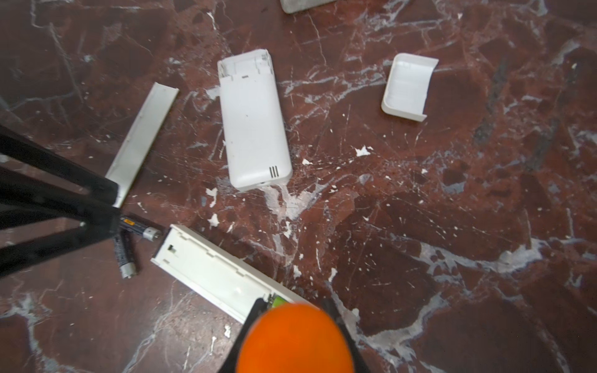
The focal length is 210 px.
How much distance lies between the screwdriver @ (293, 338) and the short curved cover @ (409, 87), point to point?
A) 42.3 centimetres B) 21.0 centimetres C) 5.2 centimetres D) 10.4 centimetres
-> B
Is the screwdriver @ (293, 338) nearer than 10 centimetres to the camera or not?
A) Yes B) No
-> A
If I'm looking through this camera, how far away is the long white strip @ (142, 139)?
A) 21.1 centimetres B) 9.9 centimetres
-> A
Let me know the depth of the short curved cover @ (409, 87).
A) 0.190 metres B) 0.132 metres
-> A
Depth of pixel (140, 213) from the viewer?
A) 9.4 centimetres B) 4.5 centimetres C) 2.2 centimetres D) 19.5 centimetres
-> D
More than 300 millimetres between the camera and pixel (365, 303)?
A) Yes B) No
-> B
